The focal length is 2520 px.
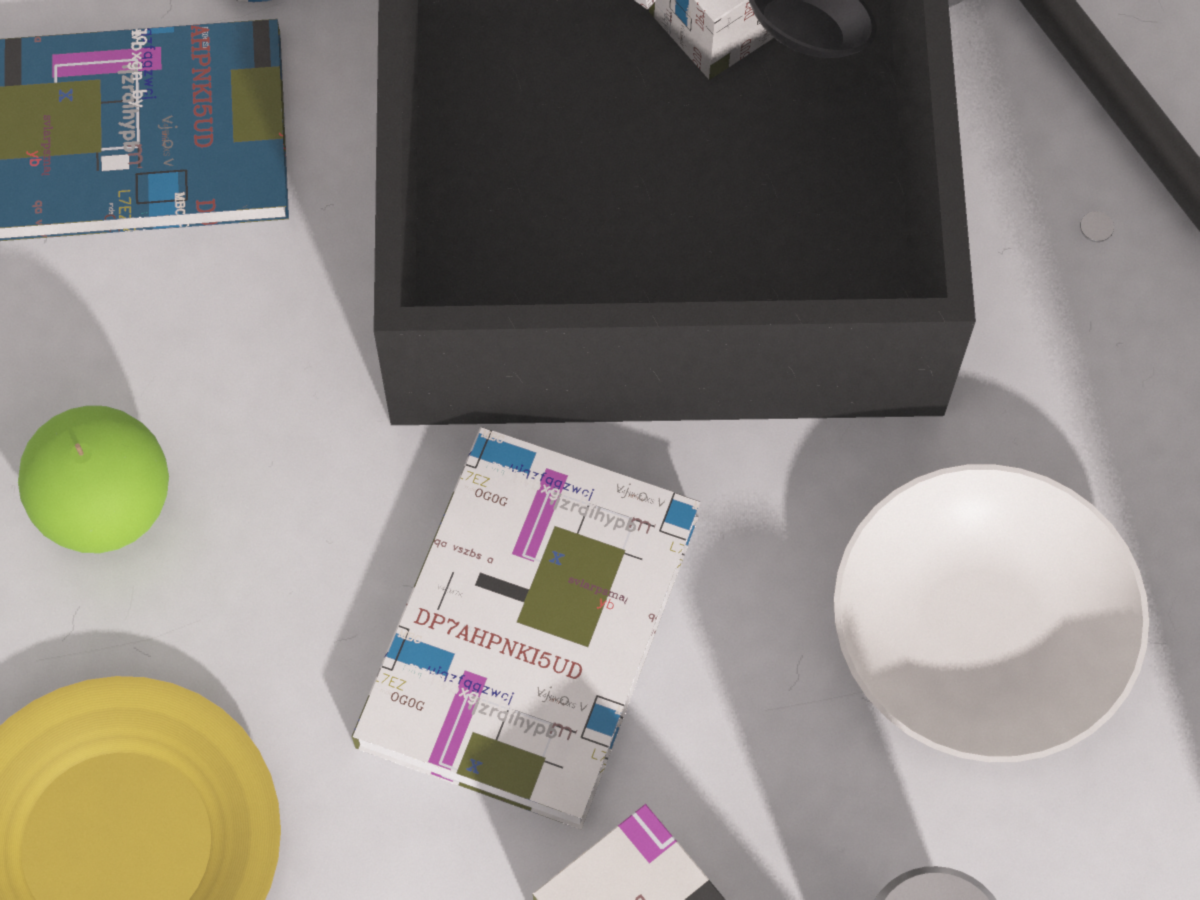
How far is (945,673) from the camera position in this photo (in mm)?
1307

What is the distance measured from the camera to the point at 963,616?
4.327 feet

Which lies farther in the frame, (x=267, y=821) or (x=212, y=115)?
(x=212, y=115)

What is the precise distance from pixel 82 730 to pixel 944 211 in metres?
0.513

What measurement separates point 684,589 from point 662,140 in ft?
0.880

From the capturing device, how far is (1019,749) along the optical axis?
1.268 metres

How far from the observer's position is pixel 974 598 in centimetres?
132.3

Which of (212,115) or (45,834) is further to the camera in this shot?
(212,115)

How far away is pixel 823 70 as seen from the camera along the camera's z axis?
144.6 centimetres

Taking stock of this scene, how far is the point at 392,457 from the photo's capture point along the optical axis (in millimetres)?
1356

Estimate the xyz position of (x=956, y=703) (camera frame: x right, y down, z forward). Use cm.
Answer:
(18.4, 13.1, 130.1)

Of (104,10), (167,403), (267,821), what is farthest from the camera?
(104,10)

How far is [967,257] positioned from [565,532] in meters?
0.251

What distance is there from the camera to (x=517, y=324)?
125.4 centimetres

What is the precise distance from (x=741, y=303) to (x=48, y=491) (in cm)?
36.3

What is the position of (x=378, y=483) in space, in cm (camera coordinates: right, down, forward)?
(-11.9, 1.8, 135.0)

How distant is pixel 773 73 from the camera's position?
1445 mm

